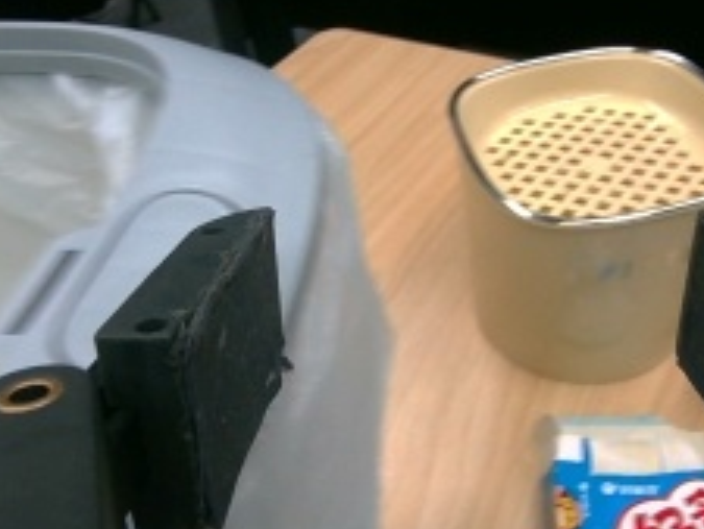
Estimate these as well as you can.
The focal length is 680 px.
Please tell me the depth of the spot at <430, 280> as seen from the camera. 44.9 cm.
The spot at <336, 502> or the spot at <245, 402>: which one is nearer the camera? The spot at <245, 402>.
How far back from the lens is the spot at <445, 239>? 47.5 cm.
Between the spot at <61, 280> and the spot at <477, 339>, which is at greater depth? The spot at <477, 339>.
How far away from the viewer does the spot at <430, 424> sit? 37.2 cm.
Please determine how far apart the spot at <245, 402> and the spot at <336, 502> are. 7.1 cm.
